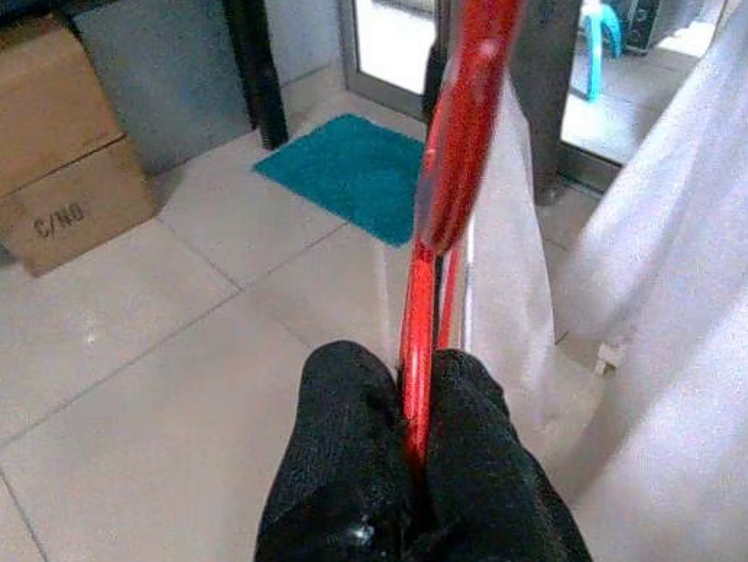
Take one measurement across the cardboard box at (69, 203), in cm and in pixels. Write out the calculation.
Real span ≈ 18.7 cm
Opposite edges: (53, 172), (92, 248)
Span in pixels = √((92 - 53)² + (248 - 172)²) = 85 px
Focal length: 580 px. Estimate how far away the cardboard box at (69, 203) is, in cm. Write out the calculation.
Distance from the camera = focal length × real span / span in pixels = 580 × 18.7 / 85 = 127.6 cm
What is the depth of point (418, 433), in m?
0.073
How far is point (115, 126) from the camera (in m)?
1.204
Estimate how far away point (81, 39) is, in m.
1.192
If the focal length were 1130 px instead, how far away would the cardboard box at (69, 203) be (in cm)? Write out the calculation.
Distance from the camera = focal length × real span / span in pixels = 1130 × 18.7 / 85 = 248.6 cm
